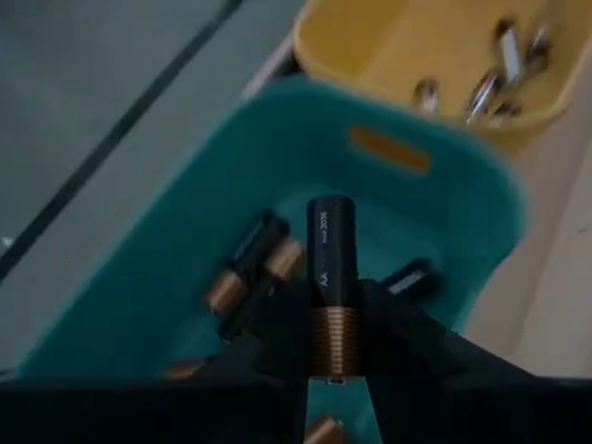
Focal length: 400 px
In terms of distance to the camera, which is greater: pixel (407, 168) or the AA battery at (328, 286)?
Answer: Farther: pixel (407, 168)
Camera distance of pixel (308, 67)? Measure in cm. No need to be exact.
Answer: 15cm from the camera.
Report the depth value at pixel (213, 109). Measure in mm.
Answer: Pixel (213, 109) sits about 1341mm away.
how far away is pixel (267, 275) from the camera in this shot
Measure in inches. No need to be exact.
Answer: 6in.
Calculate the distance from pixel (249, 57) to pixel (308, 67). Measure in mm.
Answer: Looks like 1387mm.
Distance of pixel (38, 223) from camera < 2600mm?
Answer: yep
